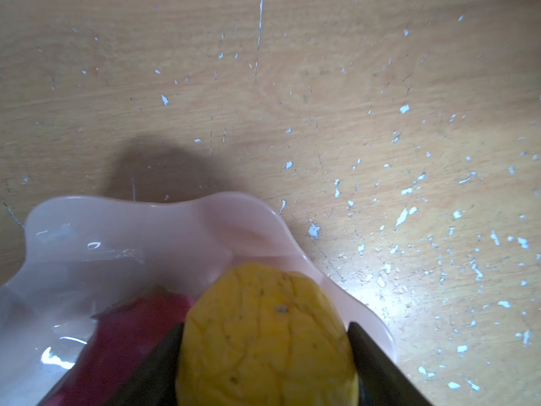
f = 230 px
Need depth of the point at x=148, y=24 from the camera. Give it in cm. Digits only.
16.8
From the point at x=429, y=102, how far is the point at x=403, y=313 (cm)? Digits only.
16.1
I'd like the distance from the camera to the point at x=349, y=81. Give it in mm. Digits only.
184
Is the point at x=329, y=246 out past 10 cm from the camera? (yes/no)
yes
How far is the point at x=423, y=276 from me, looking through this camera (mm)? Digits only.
193
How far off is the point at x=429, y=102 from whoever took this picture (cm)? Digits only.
19.1
